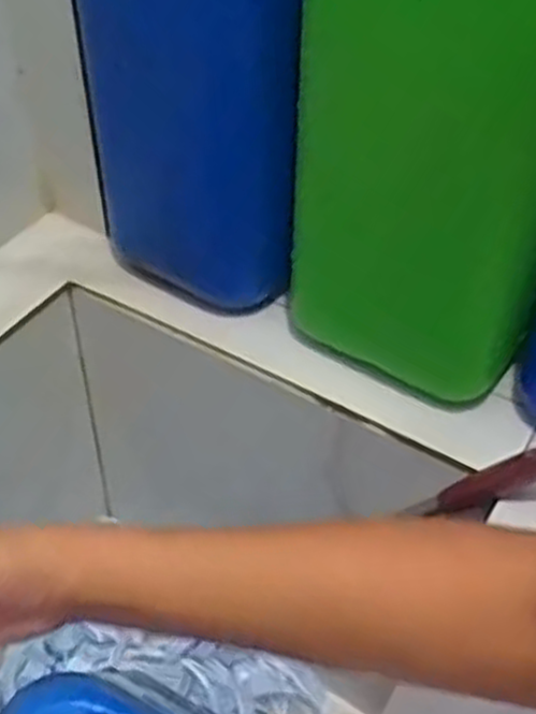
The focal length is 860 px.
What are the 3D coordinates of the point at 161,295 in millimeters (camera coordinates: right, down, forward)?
(-92, -53, 732)

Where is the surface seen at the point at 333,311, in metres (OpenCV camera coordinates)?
(0.048, -0.034, 0.651)

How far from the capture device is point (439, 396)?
0.650 m

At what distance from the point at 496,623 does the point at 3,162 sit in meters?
0.621

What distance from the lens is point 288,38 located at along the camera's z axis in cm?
52.4

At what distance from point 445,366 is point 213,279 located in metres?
0.193

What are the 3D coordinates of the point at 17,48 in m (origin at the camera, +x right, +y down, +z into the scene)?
(-0.211, -0.259, 0.703)

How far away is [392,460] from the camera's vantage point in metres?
0.654

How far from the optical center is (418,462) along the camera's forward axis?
0.643 meters

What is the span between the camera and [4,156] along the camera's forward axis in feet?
2.564

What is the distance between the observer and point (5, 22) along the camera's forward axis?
0.688 m

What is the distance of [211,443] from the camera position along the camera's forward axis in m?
0.857

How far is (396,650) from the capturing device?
0.366m

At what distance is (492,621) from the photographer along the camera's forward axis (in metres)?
0.353
